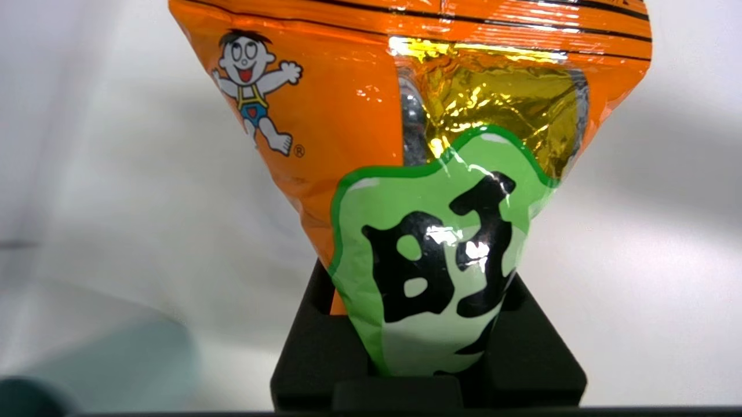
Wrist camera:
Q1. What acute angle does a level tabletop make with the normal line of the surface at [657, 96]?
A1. approx. 90°

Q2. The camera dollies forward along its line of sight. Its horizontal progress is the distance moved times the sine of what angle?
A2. approx. 7°

